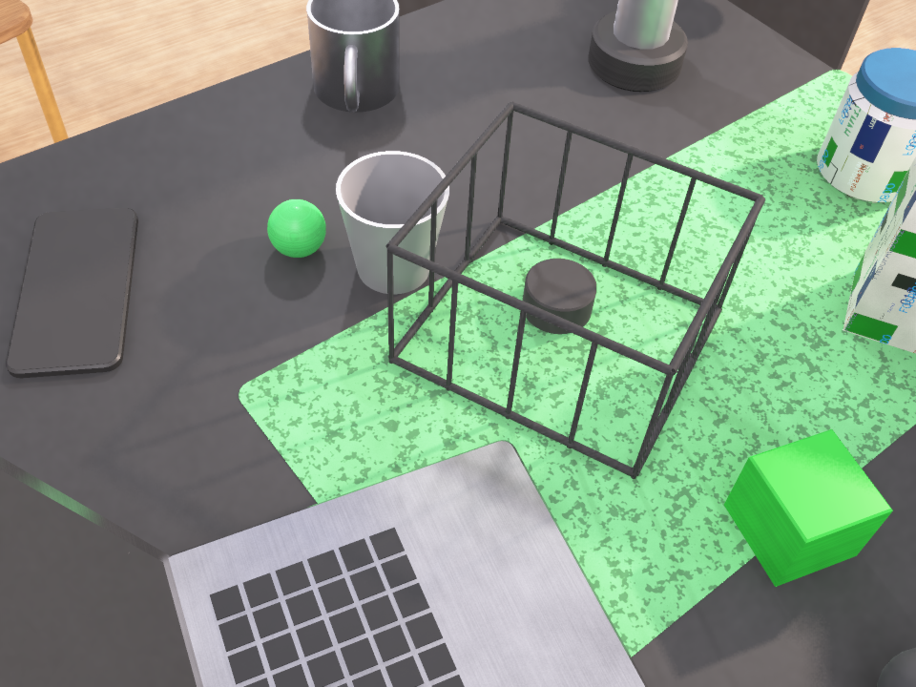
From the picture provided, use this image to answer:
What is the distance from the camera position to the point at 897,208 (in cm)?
65.2

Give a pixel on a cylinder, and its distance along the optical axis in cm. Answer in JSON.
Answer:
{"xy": [560, 292], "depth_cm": 67.4}

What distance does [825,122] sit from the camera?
0.852 metres

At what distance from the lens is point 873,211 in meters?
0.782

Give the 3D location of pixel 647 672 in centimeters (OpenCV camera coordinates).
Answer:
(10.6, 18.3, 53.6)

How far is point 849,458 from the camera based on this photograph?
56.0 cm

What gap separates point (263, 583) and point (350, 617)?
0.054 meters

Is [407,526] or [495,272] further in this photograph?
[495,272]

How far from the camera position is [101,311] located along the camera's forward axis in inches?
26.39

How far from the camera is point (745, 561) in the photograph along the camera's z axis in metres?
0.581

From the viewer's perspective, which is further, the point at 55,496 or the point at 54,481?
the point at 54,481

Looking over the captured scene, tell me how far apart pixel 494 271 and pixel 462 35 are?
30.6 centimetres

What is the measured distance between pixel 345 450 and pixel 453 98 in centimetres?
37.5

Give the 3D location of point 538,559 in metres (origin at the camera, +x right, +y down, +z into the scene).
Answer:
(0.047, 0.126, 0.562)

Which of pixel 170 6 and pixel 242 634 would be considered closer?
pixel 242 634

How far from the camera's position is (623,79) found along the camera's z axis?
33.80 inches

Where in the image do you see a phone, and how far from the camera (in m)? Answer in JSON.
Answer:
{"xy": [74, 294], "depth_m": 0.679}

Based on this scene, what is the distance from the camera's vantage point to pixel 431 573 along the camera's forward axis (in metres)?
0.553

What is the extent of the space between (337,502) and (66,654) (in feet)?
0.669
